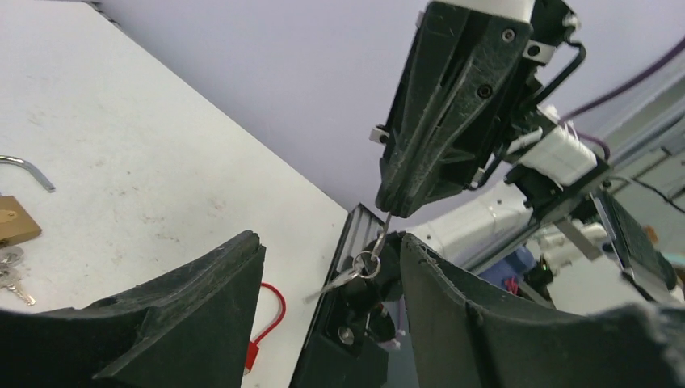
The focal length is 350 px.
[INFO] the brass padlock distance along gripper axis: 107 mm.
[INFO] the brass padlock lateral position vs fingertips: Left by 314 mm.
